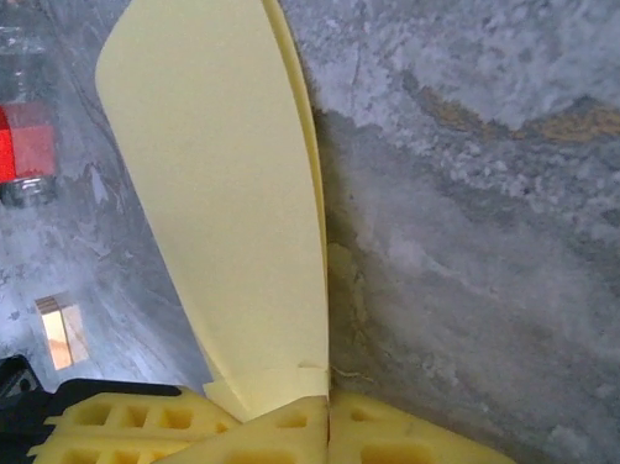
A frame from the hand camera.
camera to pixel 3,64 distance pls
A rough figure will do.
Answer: Depth: 33 centimeters.
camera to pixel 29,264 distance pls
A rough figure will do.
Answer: Depth: 50 centimeters.
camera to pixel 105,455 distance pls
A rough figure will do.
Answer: Depth: 13 centimeters.
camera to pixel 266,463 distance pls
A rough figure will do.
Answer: Depth: 7 centimeters.
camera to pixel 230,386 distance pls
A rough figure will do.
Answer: Depth: 15 centimeters.
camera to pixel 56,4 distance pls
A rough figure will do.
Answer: Depth: 21 centimeters.
